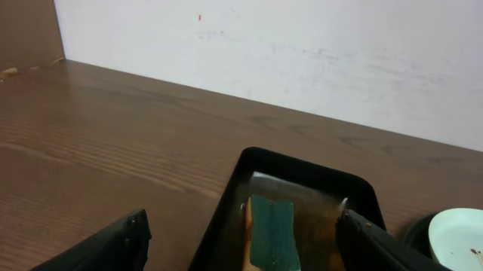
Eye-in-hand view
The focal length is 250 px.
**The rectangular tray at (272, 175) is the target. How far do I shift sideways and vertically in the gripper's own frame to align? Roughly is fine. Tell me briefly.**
Shift 2 inches right and 6 inches down.

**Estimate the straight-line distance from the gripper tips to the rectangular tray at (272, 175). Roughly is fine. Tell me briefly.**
The gap is 11 inches.

